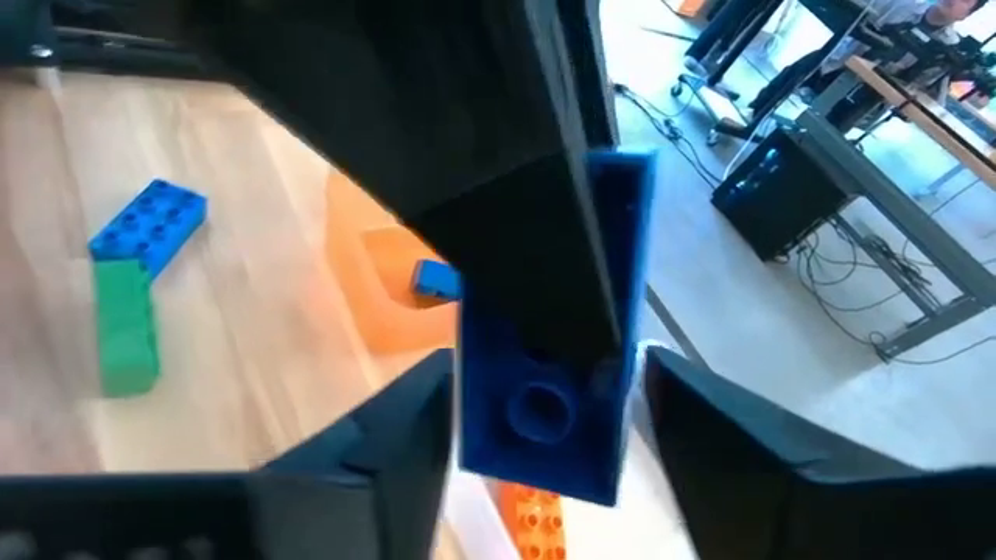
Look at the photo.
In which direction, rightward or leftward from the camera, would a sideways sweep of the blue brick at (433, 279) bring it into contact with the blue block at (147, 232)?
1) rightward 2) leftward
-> 2
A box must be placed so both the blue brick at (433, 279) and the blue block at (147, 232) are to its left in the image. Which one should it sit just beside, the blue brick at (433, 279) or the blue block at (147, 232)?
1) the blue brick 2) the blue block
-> 1
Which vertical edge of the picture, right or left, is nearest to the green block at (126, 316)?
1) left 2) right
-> 1
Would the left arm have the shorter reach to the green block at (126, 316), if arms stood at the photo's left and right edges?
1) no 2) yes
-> 2
